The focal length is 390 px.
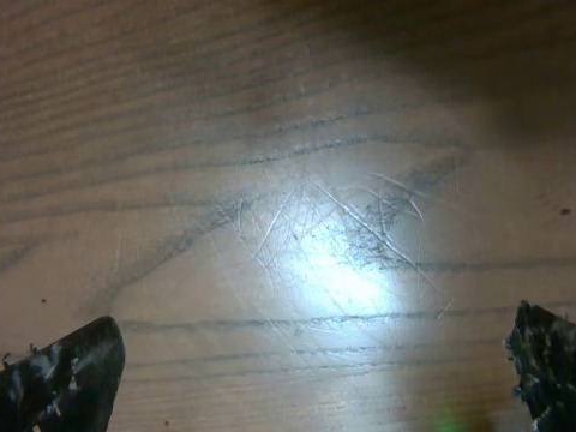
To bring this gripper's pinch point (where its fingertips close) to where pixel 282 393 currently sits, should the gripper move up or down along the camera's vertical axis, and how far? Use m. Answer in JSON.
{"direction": "down", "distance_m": 0.056}

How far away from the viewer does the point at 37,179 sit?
171 mm

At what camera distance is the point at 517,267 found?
14.9 centimetres

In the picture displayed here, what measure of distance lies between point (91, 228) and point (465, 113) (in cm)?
16.0

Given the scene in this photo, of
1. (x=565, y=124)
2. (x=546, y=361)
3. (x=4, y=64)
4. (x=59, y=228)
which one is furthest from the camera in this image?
(x=59, y=228)

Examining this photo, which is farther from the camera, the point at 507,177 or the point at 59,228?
the point at 59,228

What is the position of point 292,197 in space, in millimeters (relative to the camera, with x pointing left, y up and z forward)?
(-2, 7, 153)

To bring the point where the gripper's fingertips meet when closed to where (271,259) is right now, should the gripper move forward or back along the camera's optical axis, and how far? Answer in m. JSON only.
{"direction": "forward", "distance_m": 0.072}

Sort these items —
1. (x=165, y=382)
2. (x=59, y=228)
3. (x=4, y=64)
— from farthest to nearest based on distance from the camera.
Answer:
1. (x=165, y=382)
2. (x=59, y=228)
3. (x=4, y=64)

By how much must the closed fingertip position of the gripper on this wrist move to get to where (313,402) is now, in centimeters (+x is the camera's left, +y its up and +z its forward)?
(-0.9, -6.0, 10.2)

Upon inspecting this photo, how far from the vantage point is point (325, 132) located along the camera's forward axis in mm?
141

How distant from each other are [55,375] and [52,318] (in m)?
0.15

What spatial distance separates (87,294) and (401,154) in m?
0.16

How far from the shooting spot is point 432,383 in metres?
0.18

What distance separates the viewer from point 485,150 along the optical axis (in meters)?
0.13

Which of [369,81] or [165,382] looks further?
[165,382]

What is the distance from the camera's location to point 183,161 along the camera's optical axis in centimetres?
15.5

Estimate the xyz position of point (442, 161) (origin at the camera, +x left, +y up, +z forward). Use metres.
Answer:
(-0.056, 0.020, 0.137)

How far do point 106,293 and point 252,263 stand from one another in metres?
0.08

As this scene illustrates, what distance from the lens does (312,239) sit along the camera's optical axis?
160mm

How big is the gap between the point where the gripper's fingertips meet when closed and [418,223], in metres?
0.08

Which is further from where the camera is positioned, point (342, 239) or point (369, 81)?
point (342, 239)

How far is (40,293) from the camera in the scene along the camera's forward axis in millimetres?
199

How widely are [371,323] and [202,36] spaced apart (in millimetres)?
133

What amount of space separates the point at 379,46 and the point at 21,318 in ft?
0.71

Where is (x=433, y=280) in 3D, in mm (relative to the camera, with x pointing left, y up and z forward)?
(-60, -26, 157)

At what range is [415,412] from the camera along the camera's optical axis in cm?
18.9
